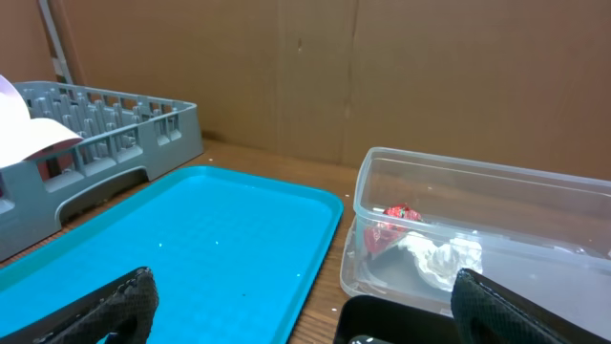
From the end effector fingertips to the red wrapper it is 22.4 centimeters.
